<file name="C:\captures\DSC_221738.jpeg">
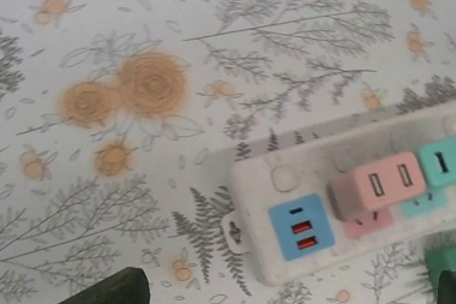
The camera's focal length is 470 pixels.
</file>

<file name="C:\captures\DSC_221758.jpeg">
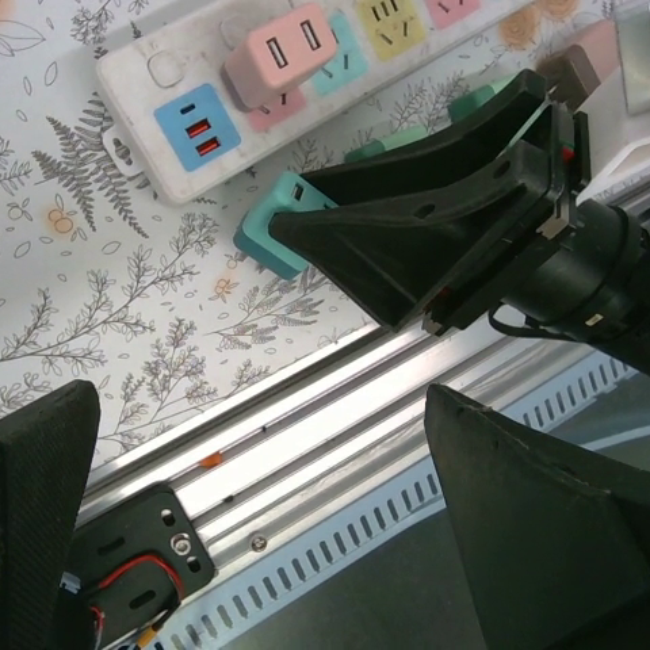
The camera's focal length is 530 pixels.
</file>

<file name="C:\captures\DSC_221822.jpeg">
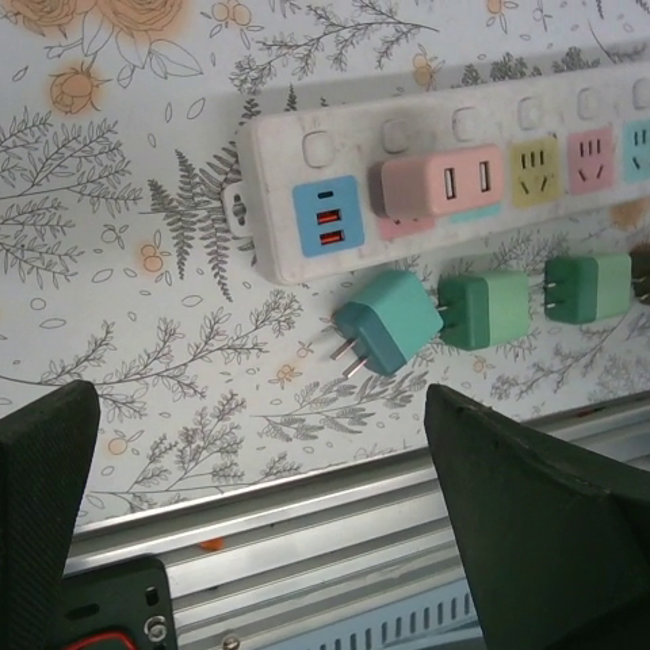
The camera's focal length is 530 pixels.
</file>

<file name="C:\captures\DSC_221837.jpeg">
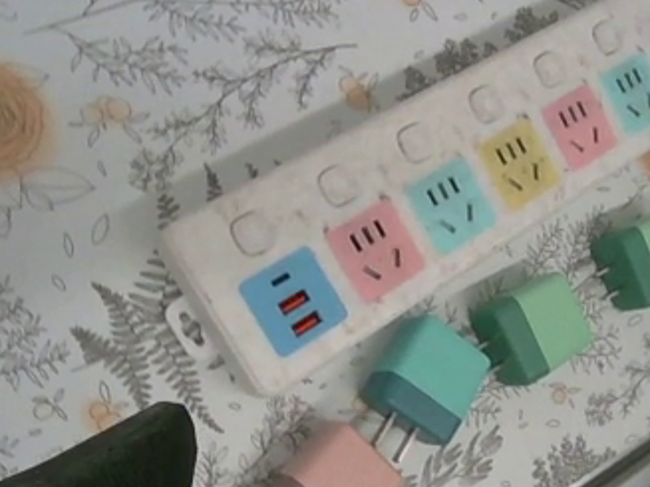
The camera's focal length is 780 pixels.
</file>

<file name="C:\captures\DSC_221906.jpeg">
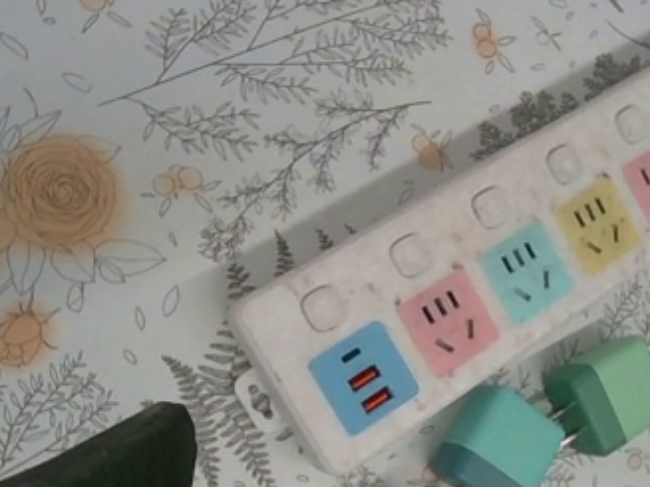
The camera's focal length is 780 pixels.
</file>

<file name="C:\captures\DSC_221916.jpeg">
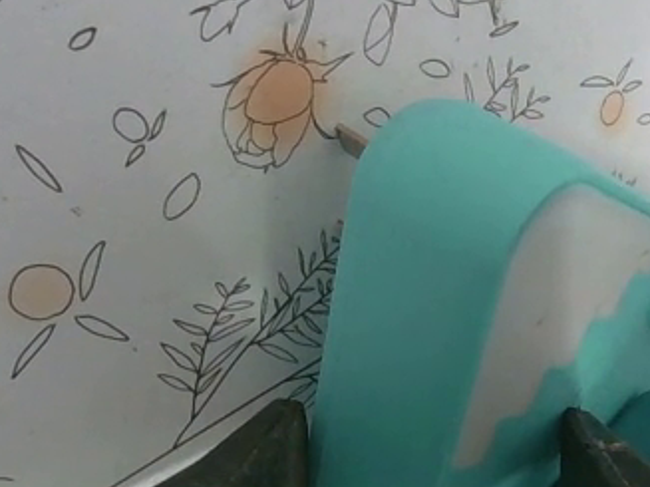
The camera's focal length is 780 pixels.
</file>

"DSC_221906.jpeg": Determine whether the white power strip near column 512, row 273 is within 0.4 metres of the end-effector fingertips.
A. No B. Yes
B. Yes
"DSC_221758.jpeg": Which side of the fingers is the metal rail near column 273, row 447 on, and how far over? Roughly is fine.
right by 0.01 metres
